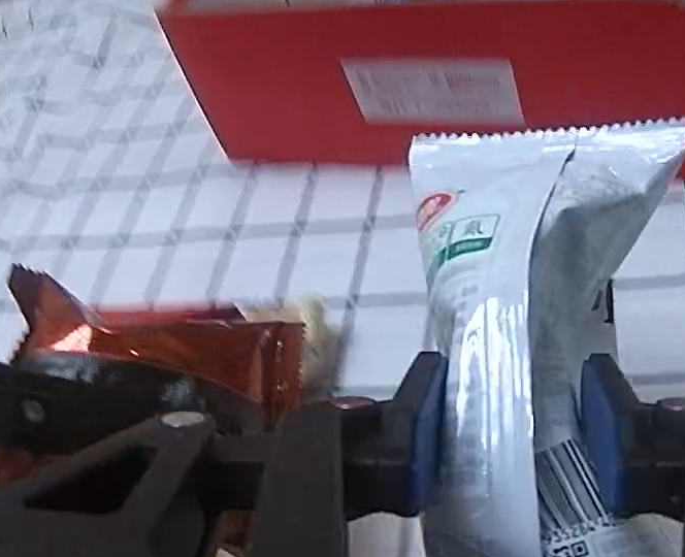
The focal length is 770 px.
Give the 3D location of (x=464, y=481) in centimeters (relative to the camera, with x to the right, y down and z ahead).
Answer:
(1.8, 3.1, 11.4)

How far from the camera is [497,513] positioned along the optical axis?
109 mm

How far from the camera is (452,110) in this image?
0.34 metres

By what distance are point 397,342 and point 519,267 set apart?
202 mm

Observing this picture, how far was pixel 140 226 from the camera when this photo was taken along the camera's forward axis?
0.43m

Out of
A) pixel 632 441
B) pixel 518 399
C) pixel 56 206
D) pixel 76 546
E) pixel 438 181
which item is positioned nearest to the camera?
pixel 76 546

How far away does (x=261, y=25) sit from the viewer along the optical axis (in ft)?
1.10

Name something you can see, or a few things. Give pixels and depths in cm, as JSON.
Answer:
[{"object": "open red box", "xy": [452, 66], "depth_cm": 31.5}]

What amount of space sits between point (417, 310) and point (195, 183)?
6.82 inches

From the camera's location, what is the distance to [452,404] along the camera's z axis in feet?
0.39

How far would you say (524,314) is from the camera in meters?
0.12

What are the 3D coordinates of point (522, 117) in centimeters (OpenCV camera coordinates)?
(7.8, -7.1, 32.6)

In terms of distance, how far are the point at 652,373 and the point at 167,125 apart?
13.50 inches

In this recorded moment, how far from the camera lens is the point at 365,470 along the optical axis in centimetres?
9.6

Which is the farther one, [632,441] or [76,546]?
[632,441]

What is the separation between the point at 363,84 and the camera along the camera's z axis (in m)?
0.34

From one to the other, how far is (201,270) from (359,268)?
87 mm

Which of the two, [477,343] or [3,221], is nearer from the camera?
[477,343]
